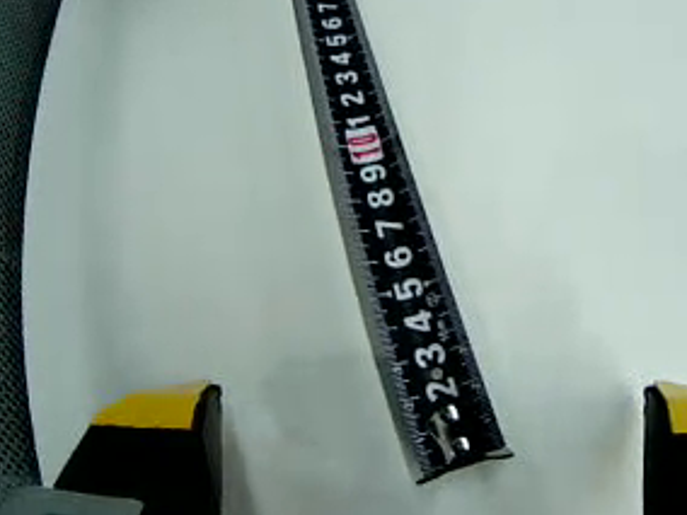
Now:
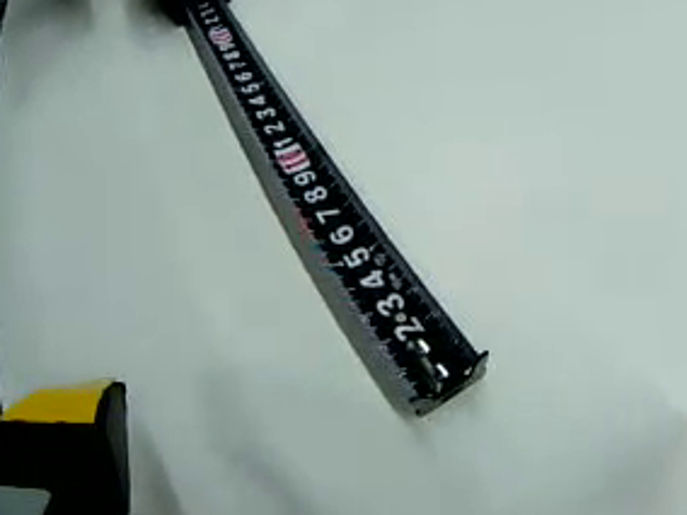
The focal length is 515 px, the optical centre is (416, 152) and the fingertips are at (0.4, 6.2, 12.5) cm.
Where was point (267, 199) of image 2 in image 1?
[328, 181]
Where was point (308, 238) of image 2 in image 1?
[360, 249]
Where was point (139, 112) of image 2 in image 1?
[213, 41]
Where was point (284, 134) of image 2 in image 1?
[361, 109]
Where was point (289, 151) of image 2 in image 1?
[362, 133]
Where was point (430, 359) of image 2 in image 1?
[454, 430]
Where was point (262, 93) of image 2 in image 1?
[348, 49]
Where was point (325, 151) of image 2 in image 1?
[402, 143]
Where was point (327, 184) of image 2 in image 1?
[396, 189]
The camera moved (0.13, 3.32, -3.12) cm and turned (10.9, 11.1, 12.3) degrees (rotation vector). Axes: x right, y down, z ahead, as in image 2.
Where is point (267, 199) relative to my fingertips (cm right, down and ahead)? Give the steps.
Same point in image 1: (328, 181)
Lens distortion: small
With the camera's turn undone = (328, 181) rotated by (-10.9, -11.1, -12.3) degrees = (236, 317)
Shift in y = 317 − 199 = 118 px
Pixels from centre = 317 − 152 = 165 px
Depth = (focal length × move down − pixels from centre × move ahead) ÷ shift = (515 × 3.32 − 165 × (-3.12)) ÷ 118 = (1709.8 − (-514.8)) ÷ 118 = 2224.6 ÷ 118 = 18.9 cm
Right of the camera ≈ -5.6 cm
Down from the camera ≈ 1.8 cm
From the fingertips = (right, down, depth) − fingertips = (-5.6, 1.8, 18.9) − (0.4, 6.2, 12.5) = (-6.0, -4.4, 6.4) cm
Between the fingers? no
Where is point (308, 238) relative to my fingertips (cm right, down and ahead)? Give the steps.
Same point in image 1: (360, 249)
Lens distortion: small
With the camera's turn undone = (360, 249) rotated by (-10.9, -11.1, -12.3) degrees = (285, 383)
Shift in y = 383 − 238 = 145 px
Pixels from centre = 383 − 152 = 231 px
Depth = (focal length × move down − pixels from centre × move ahead) ÷ shift = (515 × 3.32 − 231 × (-3.12)) ÷ 145 = (1709.8 − (-720.72)) ÷ 145 = 2430.52 ÷ 145 = 16.8 cm
Right of the camera = (x − centre x) × depth ÷ focal length = (308 − 416) × 16.8 ÷ 515 = -3.5 cm
Down from the camera = (y − centre y) × depth ÷ focal length = (238 − 152) × 16.8 ÷ 515 = 2.8 cm
From the fingertips = (right, down, depth) − fingertips = (-3.5, 2.8, 16.8) − (0.4, 6.2, 12.5) = (-3.9, -3.4, 4.3) cm
Between the fingers? no
